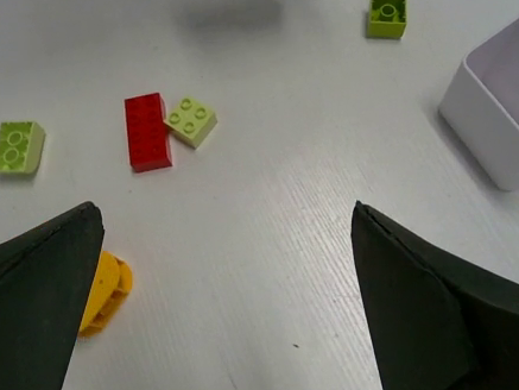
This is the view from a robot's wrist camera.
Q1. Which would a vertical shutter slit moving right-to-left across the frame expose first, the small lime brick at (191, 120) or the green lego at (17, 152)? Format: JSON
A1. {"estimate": "the small lime brick"}

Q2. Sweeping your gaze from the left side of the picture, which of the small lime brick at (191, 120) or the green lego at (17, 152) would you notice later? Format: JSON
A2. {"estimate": "the small lime brick"}

